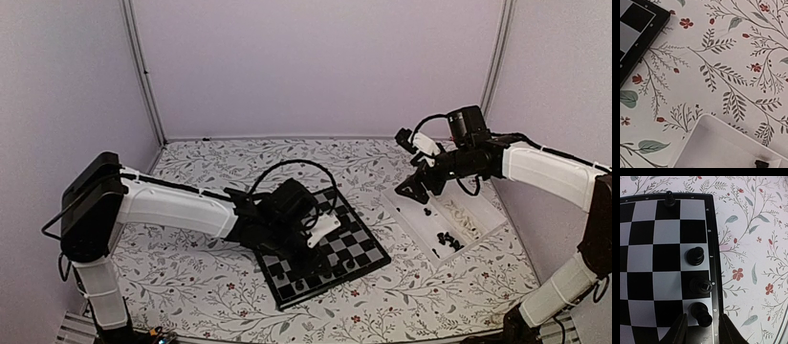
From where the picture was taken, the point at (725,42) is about 329 mm away.
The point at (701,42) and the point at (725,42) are 33 mm apart.
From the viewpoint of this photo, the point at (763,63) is 335 mm away.
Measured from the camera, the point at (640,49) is 274 mm away.
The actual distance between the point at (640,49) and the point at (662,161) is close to 124 mm.
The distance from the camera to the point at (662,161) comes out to 255 mm.
